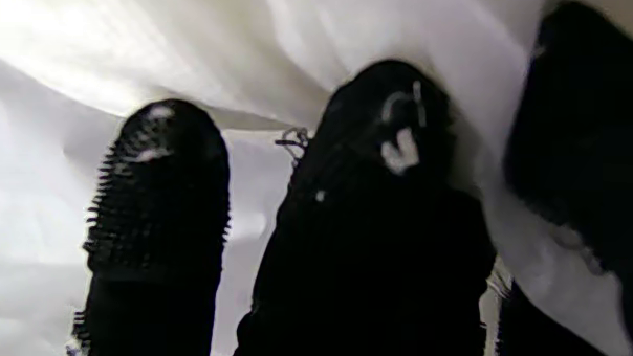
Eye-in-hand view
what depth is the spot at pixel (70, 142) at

About 58.7 cm.

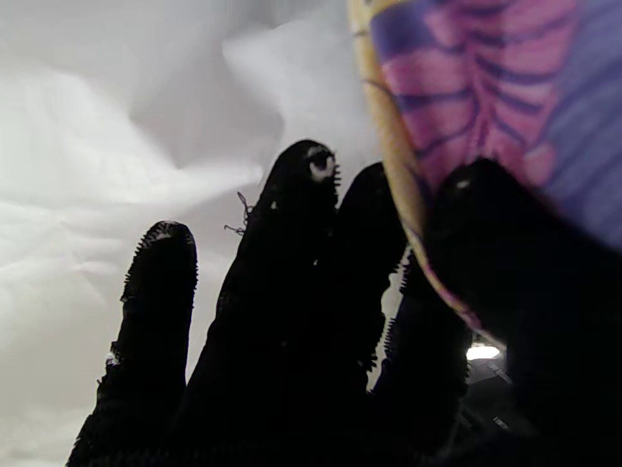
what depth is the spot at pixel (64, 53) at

About 42.2 cm.

